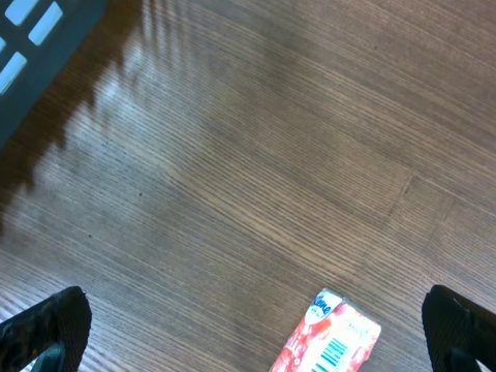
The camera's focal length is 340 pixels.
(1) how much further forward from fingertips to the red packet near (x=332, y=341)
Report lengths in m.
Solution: 0.060 metres
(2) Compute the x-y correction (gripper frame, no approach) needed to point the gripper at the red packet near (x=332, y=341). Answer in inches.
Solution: 1.7 inches right, 3.5 inches down
